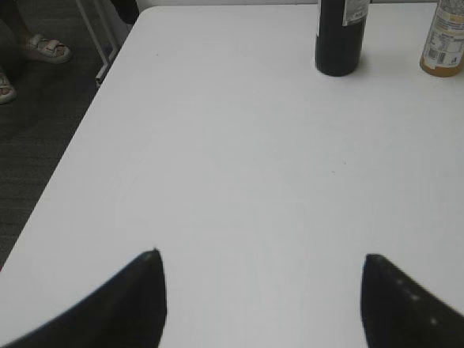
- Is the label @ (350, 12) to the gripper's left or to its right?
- Right.
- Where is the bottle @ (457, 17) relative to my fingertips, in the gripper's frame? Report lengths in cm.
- Right by 22.5 cm, up by 8.4 cm and forward by 38.0 cm.
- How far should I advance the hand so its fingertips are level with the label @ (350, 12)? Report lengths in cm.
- Approximately 39.1 cm.
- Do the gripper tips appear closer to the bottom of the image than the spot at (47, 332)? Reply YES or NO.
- NO.
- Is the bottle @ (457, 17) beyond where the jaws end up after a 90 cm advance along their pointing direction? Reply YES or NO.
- NO.
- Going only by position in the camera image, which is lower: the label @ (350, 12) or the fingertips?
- The fingertips.
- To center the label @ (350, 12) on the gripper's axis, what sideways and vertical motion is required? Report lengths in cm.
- Right by 10.7 cm and up by 9.1 cm.
